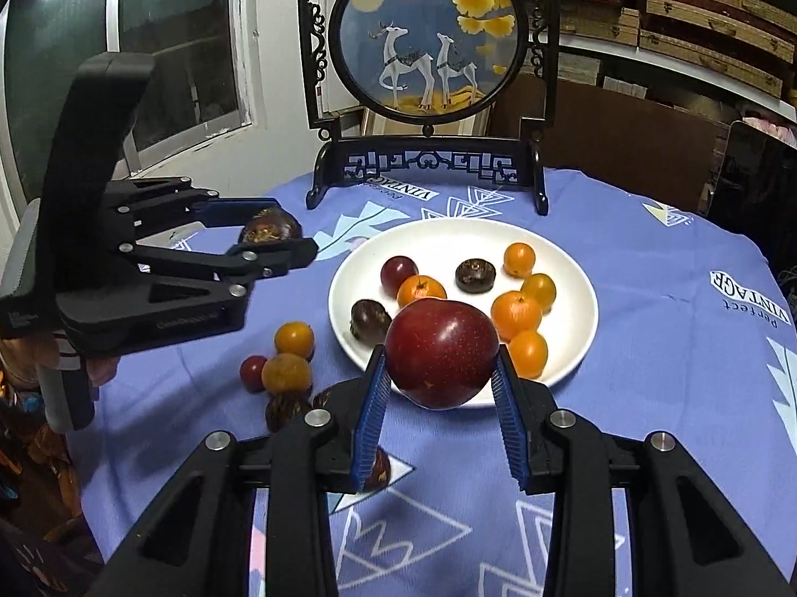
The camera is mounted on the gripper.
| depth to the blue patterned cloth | 30.7 centimetres |
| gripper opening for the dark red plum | 3.6 centimetres |
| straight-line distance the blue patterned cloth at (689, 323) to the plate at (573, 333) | 15.9 centimetres |
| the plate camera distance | 28.9 centimetres |
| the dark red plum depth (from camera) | 9.9 centimetres |
